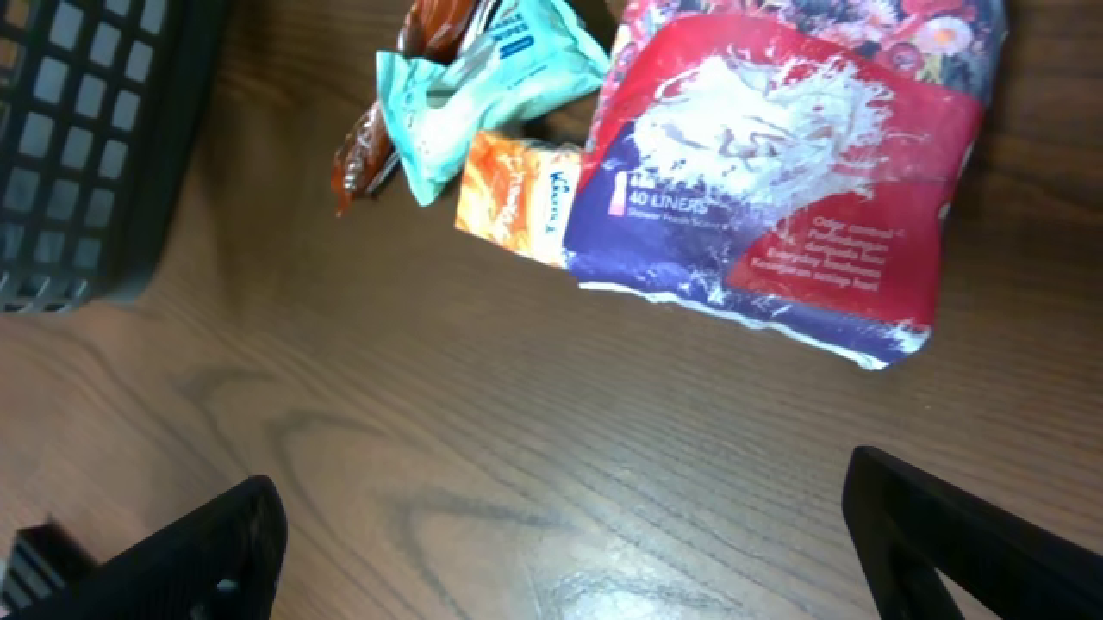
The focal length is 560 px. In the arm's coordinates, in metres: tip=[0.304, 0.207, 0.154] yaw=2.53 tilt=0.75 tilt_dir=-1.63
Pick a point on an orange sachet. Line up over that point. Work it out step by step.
Orange sachet: at (516, 195)
Going straight down, the gripper lands at: (714, 455)
Gap right in the image ≈ -0.077 m
Gap up in the image ≈ 0.116 m
Image right, in the arm's axes = (cos(yaw), sin(yaw)) = (cos(2.53), sin(2.53)) = (-0.819, 0.574)
Image up, in the arm's axes = (-sin(yaw), cos(yaw)) = (-0.574, -0.819)
Move = gap right × image right + gap up × image up = -0.077 × (-0.819, 0.574) + 0.116 × (-0.574, -0.819) = (-0.004, -0.139) m
Target = tip + move = (0.304, 0.207) + (-0.004, -0.139) = (0.300, 0.068) m
Distance to move = √((-0.004)² + (-0.139)²) = 0.139 m
Already lined up (within 0.02 m)? 0.139 ≥ 0.02, so no
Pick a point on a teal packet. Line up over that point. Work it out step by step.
Teal packet: at (492, 86)
Going straight down, the gripper lands at: (714, 455)
Gap right in the image ≈ -0.086 m
Gap up in the image ≈ 0.170 m
Image right, in the arm's axes = (cos(yaw), sin(yaw)) = (cos(2.53), sin(2.53)) = (-0.819, 0.574)
Image up, in the arm's axes = (-sin(yaw), cos(yaw)) = (-0.574, -0.819)
Move = gap right × image right + gap up × image up = -0.086 × (-0.819, 0.574) + 0.170 × (-0.574, -0.819) = (-0.027, -0.189) m
Target = tip + move = (0.304, 0.207) + (-0.027, -0.189) = (0.277, 0.018) m
Distance to move = √((-0.027)² + (-0.189)²) = 0.191 m
Already lined up (within 0.02 m)? 0.191 ≥ 0.02, so no
